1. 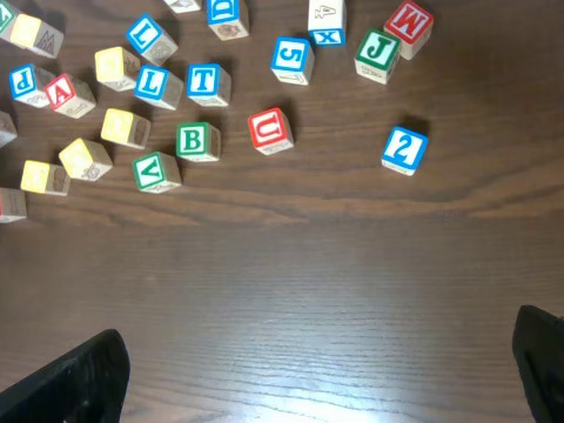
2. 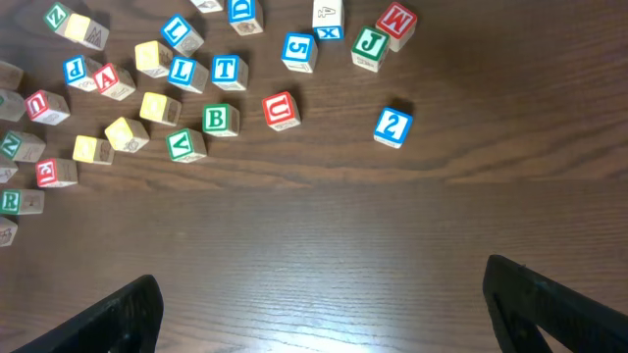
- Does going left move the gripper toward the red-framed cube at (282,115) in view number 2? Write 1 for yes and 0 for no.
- 1
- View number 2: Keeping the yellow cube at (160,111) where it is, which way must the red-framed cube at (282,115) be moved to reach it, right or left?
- Left.
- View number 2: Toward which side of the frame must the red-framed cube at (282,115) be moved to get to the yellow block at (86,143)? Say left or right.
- Left.
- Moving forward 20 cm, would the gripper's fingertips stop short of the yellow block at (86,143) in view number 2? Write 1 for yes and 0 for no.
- 1
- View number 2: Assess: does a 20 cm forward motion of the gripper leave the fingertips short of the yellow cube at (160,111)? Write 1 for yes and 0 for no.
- 1
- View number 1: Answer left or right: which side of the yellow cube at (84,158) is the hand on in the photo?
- Right.
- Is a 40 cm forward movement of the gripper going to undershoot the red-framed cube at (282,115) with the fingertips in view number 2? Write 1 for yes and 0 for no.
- 0
